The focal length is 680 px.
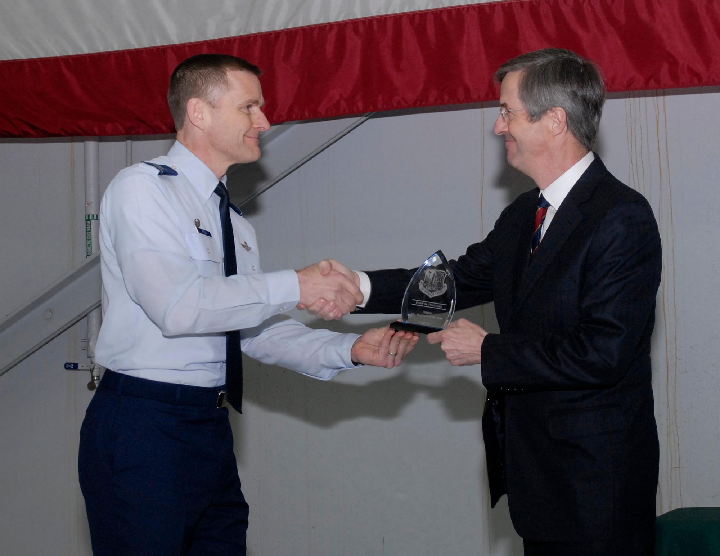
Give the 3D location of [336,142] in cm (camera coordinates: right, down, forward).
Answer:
(-12, -68, 338)

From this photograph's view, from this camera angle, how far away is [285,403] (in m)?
3.45

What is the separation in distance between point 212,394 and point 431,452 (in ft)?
5.29

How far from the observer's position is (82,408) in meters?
3.57

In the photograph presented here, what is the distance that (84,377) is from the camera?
3.56 meters

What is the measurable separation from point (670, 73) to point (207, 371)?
194cm

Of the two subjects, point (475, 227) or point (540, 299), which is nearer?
point (540, 299)

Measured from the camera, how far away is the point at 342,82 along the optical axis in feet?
9.06

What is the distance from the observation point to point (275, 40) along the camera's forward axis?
9.16 feet

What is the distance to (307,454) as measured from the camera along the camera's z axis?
11.2 ft

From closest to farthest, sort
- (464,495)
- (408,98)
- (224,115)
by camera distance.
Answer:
(224,115) → (408,98) → (464,495)

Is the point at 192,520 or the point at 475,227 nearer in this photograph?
the point at 192,520

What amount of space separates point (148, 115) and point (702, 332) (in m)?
2.59

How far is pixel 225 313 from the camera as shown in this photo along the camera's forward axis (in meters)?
1.80

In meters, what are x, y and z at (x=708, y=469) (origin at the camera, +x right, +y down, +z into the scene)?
(1.52, 0.83, 2.96)

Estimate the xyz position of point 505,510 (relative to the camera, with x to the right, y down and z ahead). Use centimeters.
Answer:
(68, 108, 317)

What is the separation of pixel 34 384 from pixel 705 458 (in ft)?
10.9

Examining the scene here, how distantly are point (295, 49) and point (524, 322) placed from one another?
1580 millimetres

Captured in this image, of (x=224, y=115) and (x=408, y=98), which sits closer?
(x=224, y=115)

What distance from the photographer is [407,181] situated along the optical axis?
329cm

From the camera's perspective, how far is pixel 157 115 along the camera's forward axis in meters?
2.95

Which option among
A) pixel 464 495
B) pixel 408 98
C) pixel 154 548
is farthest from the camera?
pixel 464 495

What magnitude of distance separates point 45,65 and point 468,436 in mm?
2575
